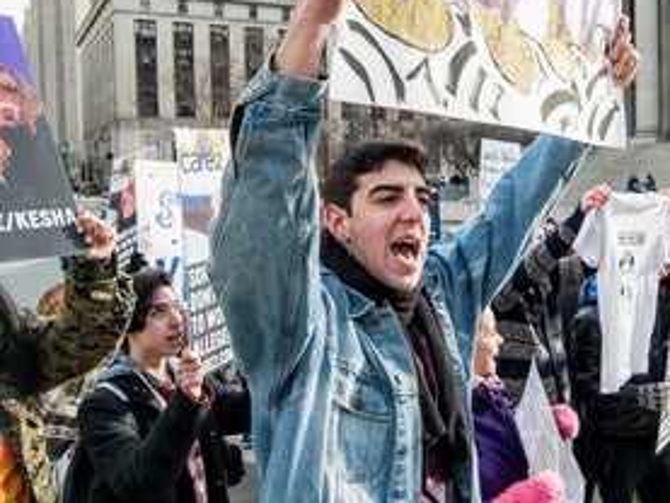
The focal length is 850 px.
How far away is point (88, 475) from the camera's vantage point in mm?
3060

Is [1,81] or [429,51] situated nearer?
[429,51]

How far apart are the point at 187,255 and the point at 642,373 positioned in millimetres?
2255

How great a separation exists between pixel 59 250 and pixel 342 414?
974 millimetres

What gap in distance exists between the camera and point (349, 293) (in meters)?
1.89

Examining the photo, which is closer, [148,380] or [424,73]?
[424,73]

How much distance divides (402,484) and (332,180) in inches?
27.6

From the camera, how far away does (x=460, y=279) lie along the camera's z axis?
2.22m

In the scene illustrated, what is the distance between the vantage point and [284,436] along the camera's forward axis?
5.71 feet

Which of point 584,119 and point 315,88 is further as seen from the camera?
point 584,119

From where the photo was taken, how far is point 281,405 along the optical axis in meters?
1.76

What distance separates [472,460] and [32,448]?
4.03 feet

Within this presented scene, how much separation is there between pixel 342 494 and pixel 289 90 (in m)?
0.82

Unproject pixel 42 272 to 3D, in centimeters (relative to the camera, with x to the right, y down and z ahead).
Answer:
(-624, 36, 2014)

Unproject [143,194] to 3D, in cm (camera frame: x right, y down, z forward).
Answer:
(-88, -29, 426)

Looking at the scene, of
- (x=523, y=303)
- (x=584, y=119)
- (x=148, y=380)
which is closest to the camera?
(x=584, y=119)

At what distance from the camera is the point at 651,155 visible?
33977 millimetres

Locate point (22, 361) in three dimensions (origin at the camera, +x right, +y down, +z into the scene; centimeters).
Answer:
(-82, 28, 250)

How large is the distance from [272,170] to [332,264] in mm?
467

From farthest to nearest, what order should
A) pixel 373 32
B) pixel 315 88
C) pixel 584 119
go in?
pixel 584 119
pixel 373 32
pixel 315 88

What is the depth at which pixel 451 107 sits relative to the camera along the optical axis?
6.39 ft

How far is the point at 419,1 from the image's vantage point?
1.94 meters

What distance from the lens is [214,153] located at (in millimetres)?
5465
